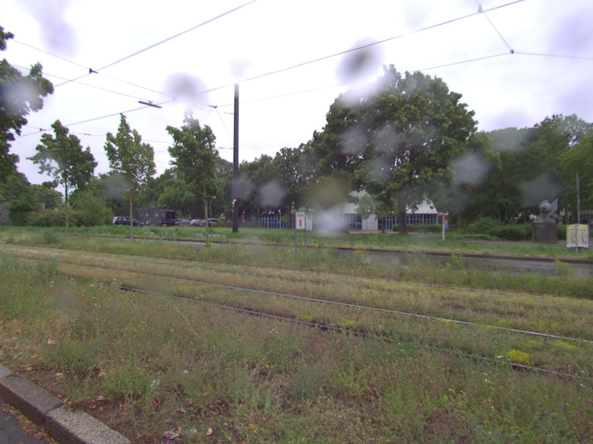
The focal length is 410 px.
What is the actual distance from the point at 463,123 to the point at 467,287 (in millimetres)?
22316

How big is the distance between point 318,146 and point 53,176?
21.4m

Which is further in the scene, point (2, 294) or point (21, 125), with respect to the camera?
point (21, 125)

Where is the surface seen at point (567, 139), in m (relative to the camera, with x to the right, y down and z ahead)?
(42.18, -12.65, 67.97)

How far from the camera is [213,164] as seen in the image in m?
17.4

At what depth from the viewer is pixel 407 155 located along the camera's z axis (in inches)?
1205

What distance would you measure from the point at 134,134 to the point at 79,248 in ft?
19.9

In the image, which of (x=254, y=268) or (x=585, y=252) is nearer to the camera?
(x=254, y=268)

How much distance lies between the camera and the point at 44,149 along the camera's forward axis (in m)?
21.8

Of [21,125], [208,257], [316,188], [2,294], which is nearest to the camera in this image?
[2,294]

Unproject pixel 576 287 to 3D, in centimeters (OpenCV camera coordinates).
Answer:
(545, 125, 859)

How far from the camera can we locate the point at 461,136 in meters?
29.8

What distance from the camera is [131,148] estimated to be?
19.5m

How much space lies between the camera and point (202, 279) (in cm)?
959

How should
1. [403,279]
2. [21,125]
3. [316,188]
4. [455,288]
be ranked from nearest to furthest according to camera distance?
[21,125]
[455,288]
[403,279]
[316,188]

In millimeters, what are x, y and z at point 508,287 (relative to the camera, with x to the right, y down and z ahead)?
(4439, 1341, 9117)

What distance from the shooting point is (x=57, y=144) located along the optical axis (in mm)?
22850

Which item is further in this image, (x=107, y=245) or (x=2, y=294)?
(x=107, y=245)

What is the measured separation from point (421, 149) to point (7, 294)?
28.2m

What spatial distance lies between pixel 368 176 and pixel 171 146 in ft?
47.5

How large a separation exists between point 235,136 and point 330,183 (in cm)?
810

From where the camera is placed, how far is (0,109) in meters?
6.72

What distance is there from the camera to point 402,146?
1304 inches
